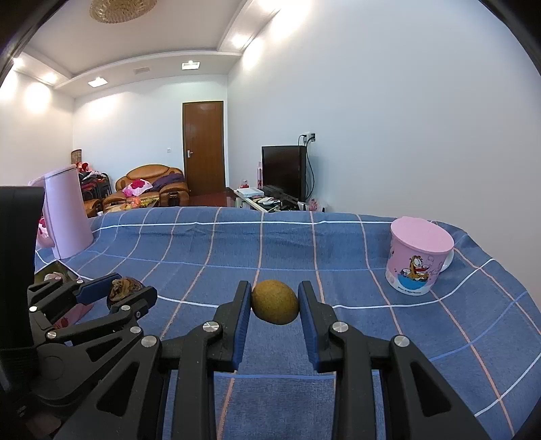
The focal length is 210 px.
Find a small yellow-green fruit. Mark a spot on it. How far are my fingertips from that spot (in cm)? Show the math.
Where the fingertips would meet: at (274, 290), depth ≈ 12.9 cm
Small yellow-green fruit: at (275, 303), depth ≈ 10.6 cm
Ahead = object depth - fingertip depth = 10.6 - 12.9 = -2.3 cm
Right of the fingertips ≈ 0.0 cm
Down from the fingertips ≈ 0.1 cm
Straight-line distance = sqrt(ahead^2 + right^2 + down^2) = sqrt((-2.3)^2 + 0.0^2 + 0.1^2) = 2.3 cm
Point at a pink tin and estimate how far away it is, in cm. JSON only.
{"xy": [421, 246], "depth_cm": 21.0}
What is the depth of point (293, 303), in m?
0.11
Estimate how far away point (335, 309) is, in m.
0.22
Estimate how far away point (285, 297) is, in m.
0.11
